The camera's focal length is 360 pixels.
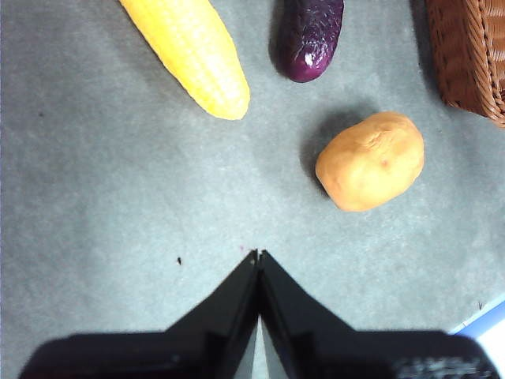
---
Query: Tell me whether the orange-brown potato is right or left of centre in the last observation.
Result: Right
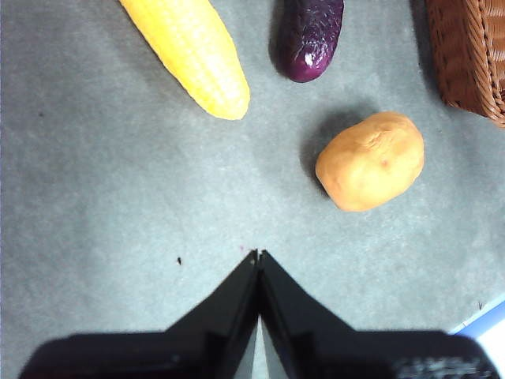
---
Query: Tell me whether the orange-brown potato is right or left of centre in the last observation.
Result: Right
